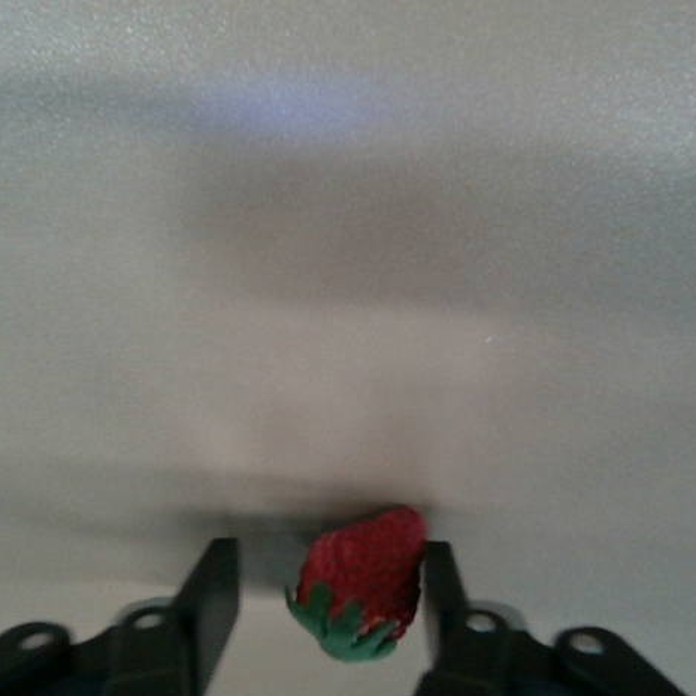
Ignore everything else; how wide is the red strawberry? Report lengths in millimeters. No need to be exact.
30 mm.
